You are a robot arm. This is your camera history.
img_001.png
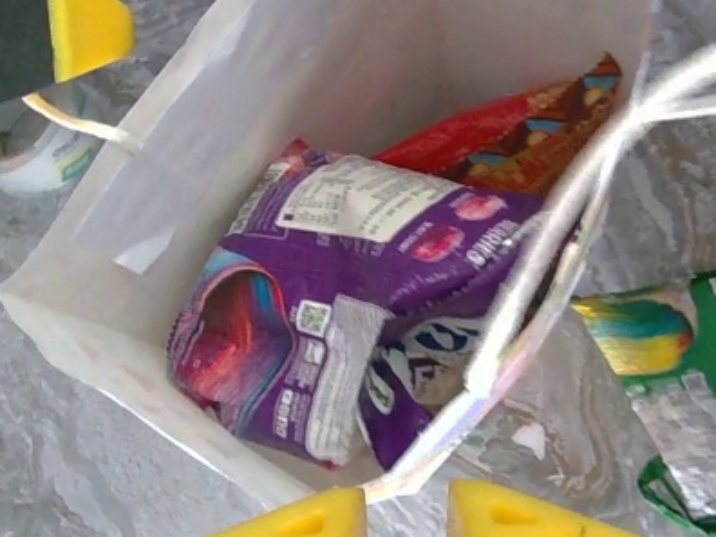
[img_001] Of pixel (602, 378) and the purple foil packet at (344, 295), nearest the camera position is the purple foil packet at (344, 295).
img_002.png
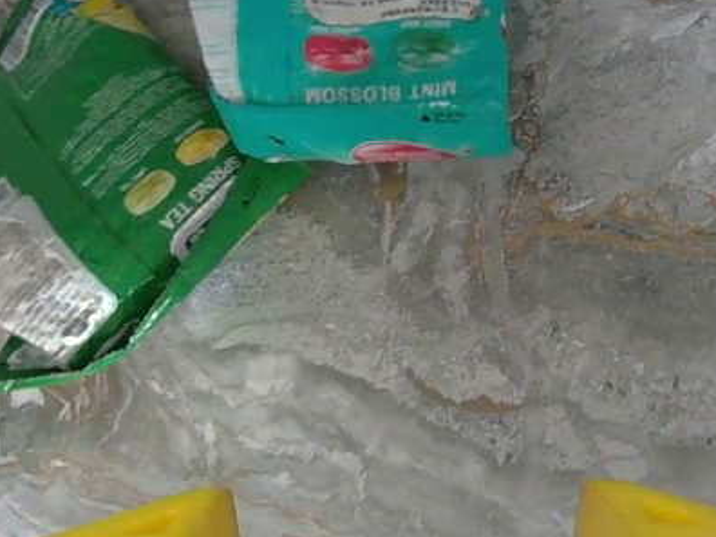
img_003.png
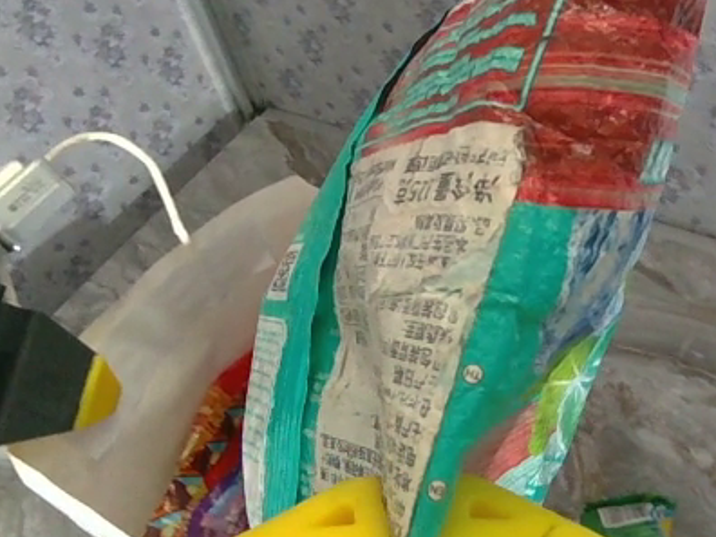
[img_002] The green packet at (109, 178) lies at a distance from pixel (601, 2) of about 16.9 centimeters.
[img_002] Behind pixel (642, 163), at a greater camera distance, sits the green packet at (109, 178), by 4.3 centimeters.
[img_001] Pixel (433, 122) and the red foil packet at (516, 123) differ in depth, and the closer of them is the red foil packet at (516, 123).
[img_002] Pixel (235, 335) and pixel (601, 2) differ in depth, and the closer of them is pixel (601, 2).
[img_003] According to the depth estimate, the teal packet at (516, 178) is 7.7 centimeters from the camera.
